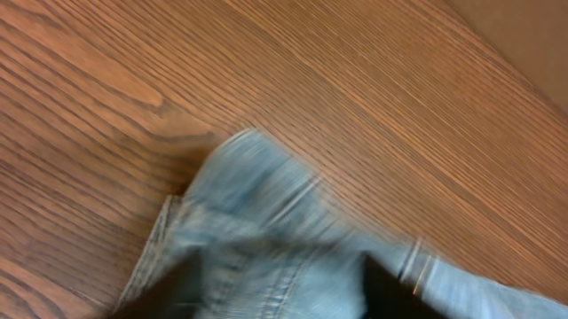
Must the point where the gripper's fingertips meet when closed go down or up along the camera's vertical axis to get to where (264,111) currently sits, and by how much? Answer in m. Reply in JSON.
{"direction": "up", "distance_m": 0.070}

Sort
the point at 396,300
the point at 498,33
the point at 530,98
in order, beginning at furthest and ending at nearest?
the point at 530,98 > the point at 498,33 > the point at 396,300

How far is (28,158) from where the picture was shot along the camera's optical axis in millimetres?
162

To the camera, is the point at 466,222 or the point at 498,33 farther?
the point at 498,33

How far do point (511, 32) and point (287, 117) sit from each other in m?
0.251

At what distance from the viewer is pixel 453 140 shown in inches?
10.51

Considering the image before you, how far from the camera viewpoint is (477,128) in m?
0.280

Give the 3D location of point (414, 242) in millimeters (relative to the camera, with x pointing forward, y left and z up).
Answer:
(234, -105, -67)

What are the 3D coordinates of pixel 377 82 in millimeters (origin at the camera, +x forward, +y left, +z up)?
(250, -80, 68)

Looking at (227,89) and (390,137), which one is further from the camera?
(390,137)

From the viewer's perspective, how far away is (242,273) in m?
0.181

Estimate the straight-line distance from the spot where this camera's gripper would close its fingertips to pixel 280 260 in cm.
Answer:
9.9

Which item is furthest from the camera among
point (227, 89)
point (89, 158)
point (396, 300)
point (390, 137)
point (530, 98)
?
point (530, 98)

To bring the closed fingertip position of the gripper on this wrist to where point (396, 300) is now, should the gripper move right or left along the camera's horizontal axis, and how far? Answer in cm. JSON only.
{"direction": "right", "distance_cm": 2.5}

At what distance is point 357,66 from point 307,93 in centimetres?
5.6

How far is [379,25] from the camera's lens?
0.262 m

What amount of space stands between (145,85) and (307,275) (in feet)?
0.541

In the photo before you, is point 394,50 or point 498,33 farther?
point 498,33

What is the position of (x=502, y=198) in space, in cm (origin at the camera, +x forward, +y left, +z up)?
(27.5, -21.0, -3.7)

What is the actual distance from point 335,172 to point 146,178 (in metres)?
0.132

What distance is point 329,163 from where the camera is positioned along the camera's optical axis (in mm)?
222

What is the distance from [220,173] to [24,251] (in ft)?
0.367

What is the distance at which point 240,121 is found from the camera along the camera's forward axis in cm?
20.5

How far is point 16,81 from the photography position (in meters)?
0.166

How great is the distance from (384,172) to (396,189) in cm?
1.7

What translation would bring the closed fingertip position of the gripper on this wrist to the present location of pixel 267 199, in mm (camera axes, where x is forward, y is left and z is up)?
(97, 11, 7)

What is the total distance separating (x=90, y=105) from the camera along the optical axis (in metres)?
0.176
